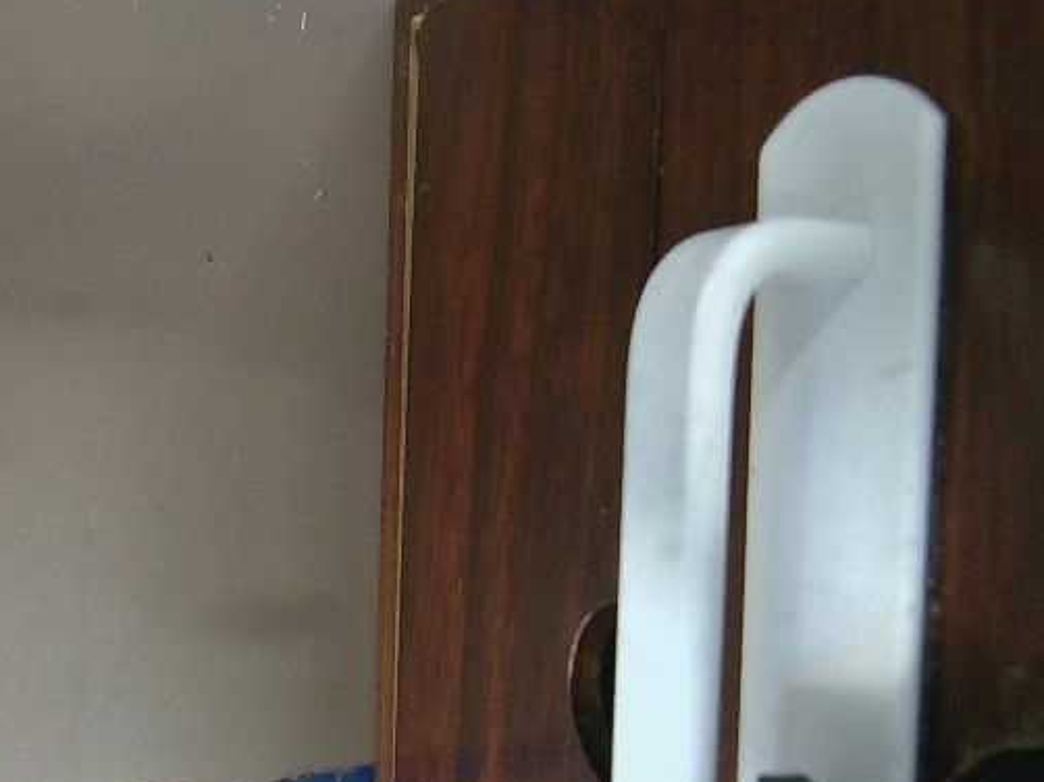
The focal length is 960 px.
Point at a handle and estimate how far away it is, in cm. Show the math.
Pixel: (834, 267)
Opposite edges: (621, 504), (925, 519)
Size in pixels = √((925 − 621)² + (519 − 504)²) = 304 px
Actual size ≈ 4.0 cm
Distance from the camera = focal length × actual size / size in pixels = 960 × 4.0 / 304 = 12.6 cm
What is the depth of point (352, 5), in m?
0.273
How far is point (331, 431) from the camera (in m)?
0.279
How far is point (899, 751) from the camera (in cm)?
12.7
